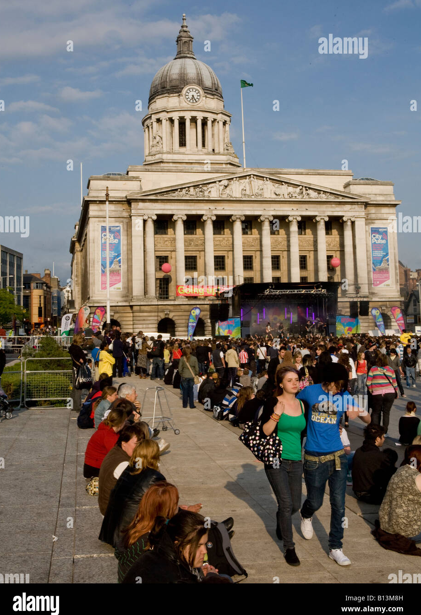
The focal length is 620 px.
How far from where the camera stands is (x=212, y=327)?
58068mm

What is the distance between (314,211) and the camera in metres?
62.9

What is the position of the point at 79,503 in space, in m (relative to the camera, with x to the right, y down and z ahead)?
(-1.89, 2.84, 9.01)

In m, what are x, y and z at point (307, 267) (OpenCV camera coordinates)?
(10.12, -4.13, 64.97)

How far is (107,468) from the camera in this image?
7476 mm

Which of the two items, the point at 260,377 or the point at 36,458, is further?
the point at 260,377

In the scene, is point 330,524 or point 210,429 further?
point 210,429

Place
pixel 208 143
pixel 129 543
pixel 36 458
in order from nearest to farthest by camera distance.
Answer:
pixel 129 543 < pixel 36 458 < pixel 208 143

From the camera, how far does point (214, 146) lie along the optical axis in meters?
79.3

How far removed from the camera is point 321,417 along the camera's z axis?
7.05 meters

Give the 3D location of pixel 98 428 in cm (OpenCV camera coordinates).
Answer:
(-168, 181, 934)

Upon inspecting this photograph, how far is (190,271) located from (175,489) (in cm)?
5737

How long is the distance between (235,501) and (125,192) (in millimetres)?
53672

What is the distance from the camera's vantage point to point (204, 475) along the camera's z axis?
419 inches

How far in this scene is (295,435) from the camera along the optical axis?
7019 mm

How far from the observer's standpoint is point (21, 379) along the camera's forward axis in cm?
1870

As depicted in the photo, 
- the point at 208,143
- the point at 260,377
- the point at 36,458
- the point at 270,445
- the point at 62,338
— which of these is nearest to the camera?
the point at 270,445

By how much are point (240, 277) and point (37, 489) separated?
51.7 metres

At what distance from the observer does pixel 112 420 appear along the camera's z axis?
8686 mm

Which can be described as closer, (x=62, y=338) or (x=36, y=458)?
(x=36, y=458)

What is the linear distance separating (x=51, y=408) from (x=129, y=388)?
8719mm

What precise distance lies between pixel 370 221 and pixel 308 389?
60751 mm

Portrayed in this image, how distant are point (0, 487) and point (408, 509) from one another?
6078mm
